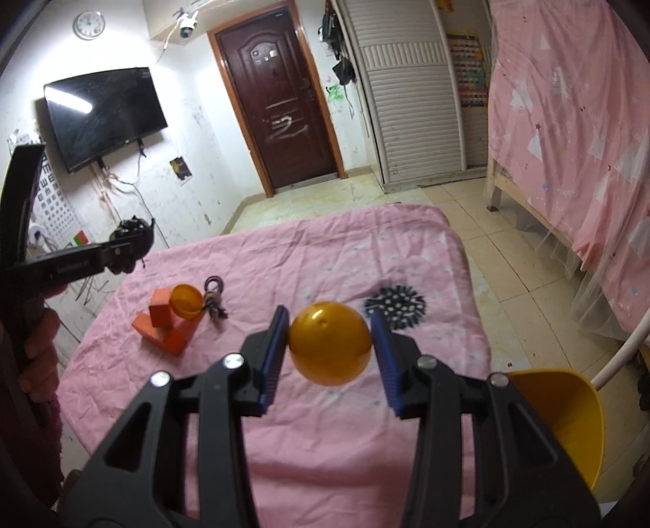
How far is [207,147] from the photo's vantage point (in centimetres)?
206.2

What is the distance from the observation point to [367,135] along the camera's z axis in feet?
6.54

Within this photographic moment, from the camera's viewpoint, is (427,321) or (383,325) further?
(427,321)

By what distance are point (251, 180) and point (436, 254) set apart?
8.799 feet

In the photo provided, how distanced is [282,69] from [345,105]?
0.76m

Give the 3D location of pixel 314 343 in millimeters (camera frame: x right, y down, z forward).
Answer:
(-6, 37, 102)

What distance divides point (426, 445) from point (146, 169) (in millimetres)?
1815

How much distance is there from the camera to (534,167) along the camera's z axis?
889mm

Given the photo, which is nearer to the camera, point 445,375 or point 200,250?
point 445,375

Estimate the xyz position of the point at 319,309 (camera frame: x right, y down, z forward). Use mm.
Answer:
(-5, 24, 112)

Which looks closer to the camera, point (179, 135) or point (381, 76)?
point (381, 76)

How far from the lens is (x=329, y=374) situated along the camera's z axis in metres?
0.10

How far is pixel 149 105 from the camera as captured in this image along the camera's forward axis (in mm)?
1137

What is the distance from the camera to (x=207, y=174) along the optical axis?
2.02m

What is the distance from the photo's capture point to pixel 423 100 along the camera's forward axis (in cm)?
154.7

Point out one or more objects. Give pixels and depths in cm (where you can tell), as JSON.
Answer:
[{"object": "pink sheet", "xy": [365, 252], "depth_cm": 26.3}, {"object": "black bag", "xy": [132, 230], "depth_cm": 17.6}, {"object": "yellow bin", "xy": [568, 423]}]

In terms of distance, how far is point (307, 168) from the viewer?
101.40 inches

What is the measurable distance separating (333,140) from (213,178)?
4.060ft
